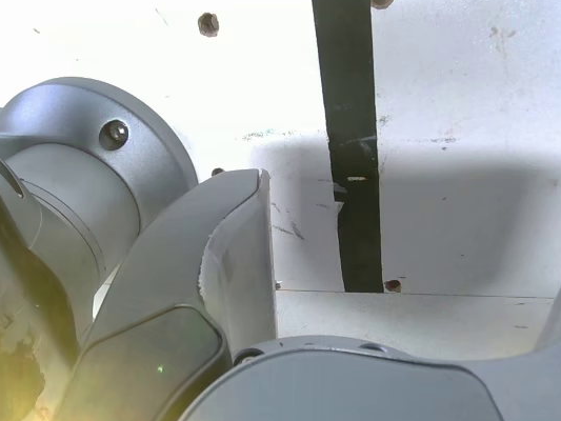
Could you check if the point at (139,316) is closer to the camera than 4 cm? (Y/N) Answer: N
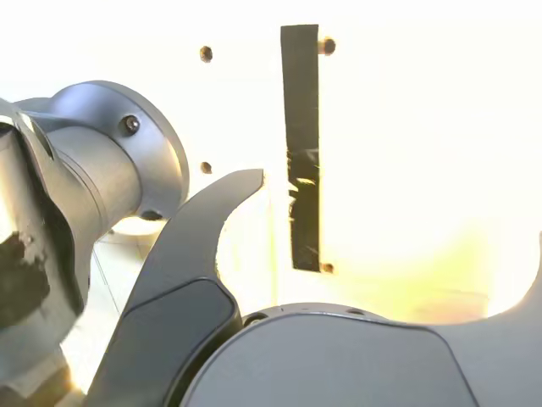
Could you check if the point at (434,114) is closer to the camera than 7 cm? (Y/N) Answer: N
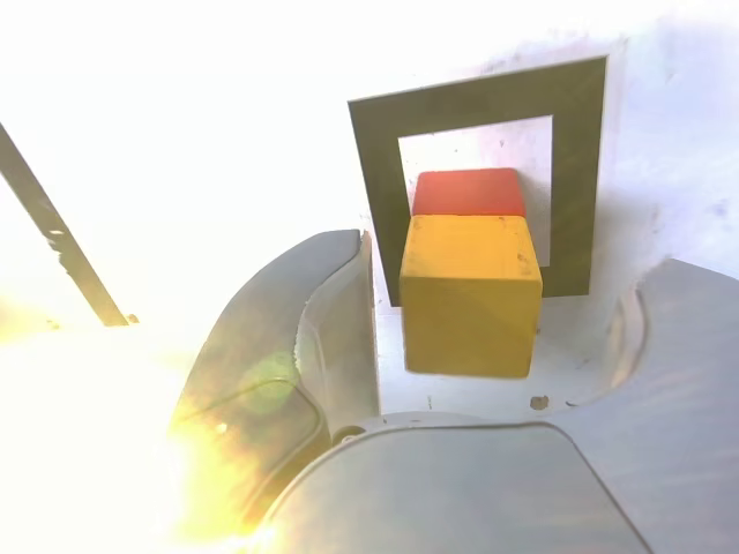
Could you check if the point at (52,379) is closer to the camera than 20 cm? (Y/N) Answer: N
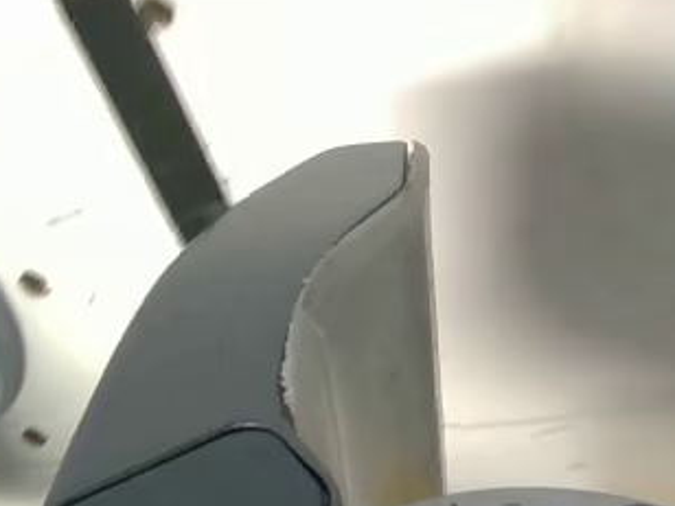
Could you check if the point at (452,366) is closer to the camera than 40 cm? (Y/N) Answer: Y
